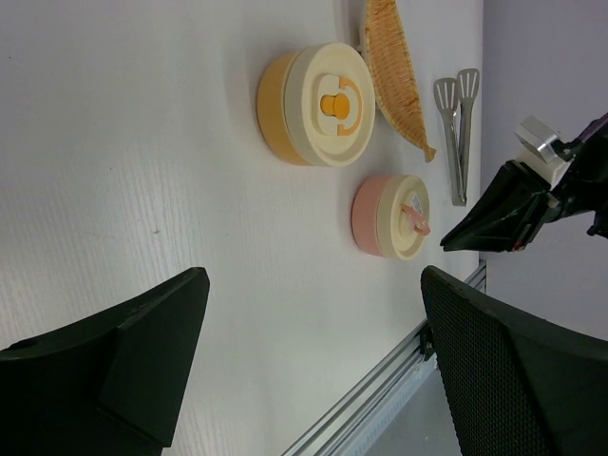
Question: The point at (380,60) is further than the point at (550,171) by how much? Reply in plain English.
Answer: 10.4cm behind.

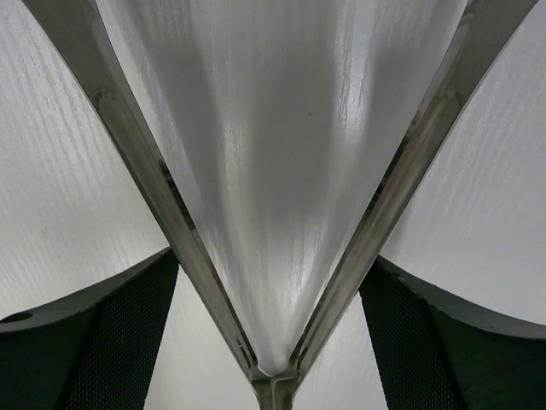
Question: The point at (352,128) is further than the point at (98,310) by how much? Reply in plain English.
Answer: 3.4cm behind.

